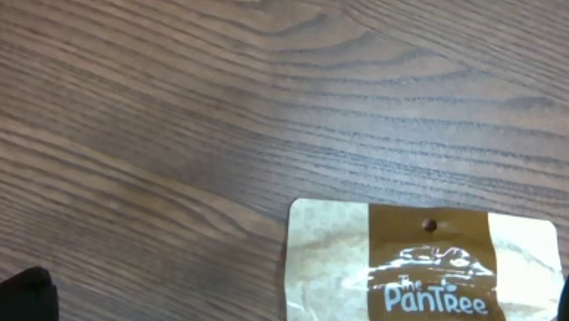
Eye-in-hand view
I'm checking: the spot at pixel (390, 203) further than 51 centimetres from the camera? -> No.
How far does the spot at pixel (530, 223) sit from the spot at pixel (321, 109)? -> 13.7 centimetres.
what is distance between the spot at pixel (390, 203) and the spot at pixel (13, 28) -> 23.8 centimetres.
